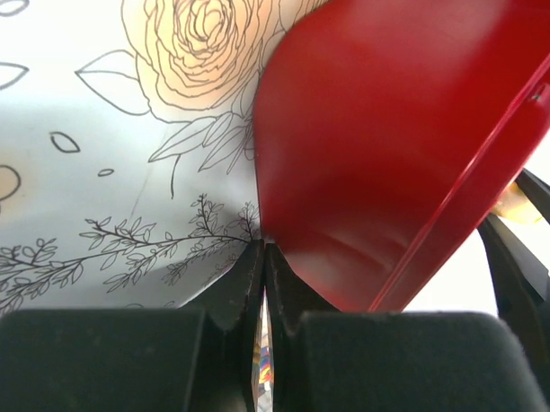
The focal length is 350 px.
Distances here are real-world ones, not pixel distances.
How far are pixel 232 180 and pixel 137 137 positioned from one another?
4.1 centimetres

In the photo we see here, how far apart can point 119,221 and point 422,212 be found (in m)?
0.068

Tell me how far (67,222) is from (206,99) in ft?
0.128

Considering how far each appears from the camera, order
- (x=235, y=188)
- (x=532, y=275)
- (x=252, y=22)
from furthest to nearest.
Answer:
(x=532, y=275)
(x=235, y=188)
(x=252, y=22)

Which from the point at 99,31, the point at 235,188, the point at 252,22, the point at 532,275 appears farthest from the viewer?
the point at 532,275

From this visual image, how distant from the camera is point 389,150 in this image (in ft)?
0.244

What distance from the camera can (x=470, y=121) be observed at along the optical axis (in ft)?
0.219

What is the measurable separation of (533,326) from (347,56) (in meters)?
0.146

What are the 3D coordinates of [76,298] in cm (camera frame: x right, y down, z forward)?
(-4.7, 2.2, 8.2)

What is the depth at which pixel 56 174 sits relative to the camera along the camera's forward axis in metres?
0.061

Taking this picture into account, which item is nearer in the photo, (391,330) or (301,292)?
(391,330)

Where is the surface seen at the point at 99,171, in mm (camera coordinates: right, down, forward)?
(-34, -7, 67)

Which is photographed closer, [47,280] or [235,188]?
[47,280]

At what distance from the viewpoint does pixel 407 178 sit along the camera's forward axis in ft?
0.247

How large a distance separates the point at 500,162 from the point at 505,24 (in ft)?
0.089

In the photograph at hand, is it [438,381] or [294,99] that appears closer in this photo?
[438,381]

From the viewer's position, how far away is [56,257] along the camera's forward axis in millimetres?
71

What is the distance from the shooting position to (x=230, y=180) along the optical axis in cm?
10.6

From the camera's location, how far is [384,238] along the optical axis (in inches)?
3.46

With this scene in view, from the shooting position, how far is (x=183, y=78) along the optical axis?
71 millimetres

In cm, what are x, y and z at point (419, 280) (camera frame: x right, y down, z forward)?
(3.9, 2.0, 9.6)

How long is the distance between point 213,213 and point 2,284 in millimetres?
57

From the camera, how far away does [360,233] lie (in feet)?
0.302
